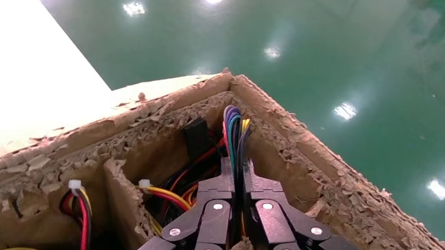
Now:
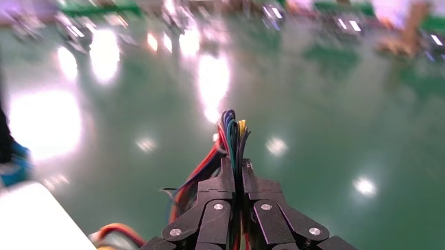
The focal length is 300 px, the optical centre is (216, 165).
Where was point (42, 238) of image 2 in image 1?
[13, 32]
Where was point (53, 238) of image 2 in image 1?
[28, 34]
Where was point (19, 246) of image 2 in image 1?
out of view
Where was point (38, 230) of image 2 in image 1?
[7, 21]
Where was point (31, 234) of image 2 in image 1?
out of view
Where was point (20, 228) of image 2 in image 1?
out of view
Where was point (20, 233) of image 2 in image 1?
out of view
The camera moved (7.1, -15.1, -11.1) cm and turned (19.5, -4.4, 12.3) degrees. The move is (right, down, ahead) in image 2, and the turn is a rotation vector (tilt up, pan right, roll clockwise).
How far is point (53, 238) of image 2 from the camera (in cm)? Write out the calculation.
Same point in image 1: (28, 34)
Lens distortion: small
With the camera's turn undone = (28, 34) rotated by (-19.5, 4.4, -12.3) degrees = (58, 181)
Disparity in y = 181 - 238 = -57 px
Pixels from centre = 181 - 165 = 16 px
Depth = (focal length * move down - pixels from centre * move ahead) / disparity = (300 * (-15.1) - 16 * (-11.1)) / (-57) = (-4530 - (-177.6)) / (-57) = -4352.4 / (-57) = 76.4 cm
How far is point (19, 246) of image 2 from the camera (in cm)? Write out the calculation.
Same point in image 1: out of view, so can't triangulate
Estimated depth ≈ 72.8 cm
